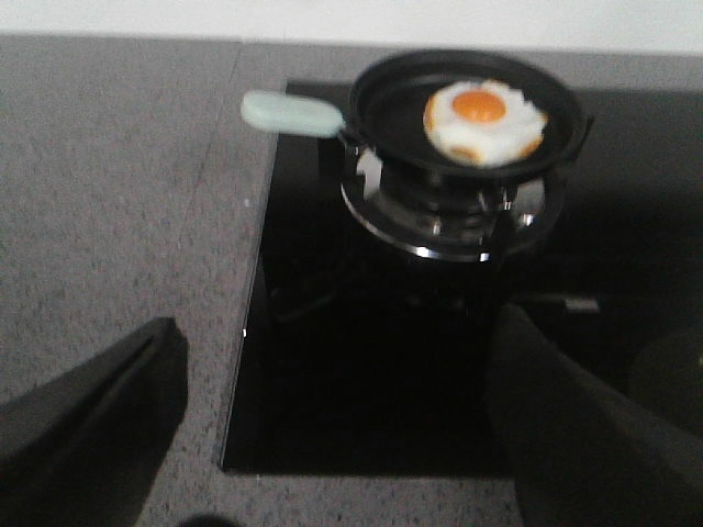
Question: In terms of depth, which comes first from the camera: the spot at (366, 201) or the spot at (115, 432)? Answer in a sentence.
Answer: Of the spot at (366, 201) and the spot at (115, 432), nearest the camera position is the spot at (115, 432).

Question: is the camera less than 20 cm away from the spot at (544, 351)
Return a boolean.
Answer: True

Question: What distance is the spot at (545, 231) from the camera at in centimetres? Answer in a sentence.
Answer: The spot at (545, 231) sits 40.4 cm from the camera.

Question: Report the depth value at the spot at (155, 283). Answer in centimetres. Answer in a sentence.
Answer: Along the camera's viewing axis, the spot at (155, 283) is 37.2 cm out.

